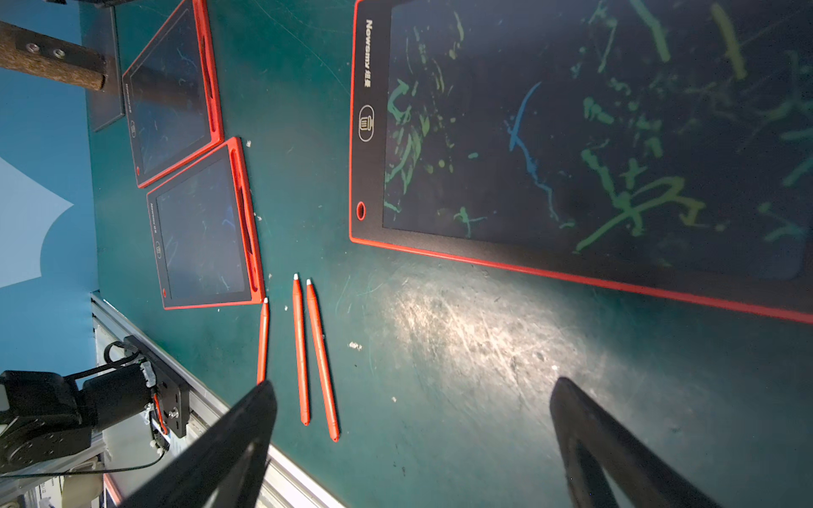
side offset from the fingertips to the writing tablet seen at x=201, y=212 = 22.4 cm to the left
approach-axis distance from the gripper tips to the writing tablet seen at x=201, y=212 = 22.2 cm
sideways move to the stylus seen at x=311, y=293 = 7.6 cm to the left
the stylus seen at x=311, y=293 forward distance from tips along the approach axis = 11.9 cm
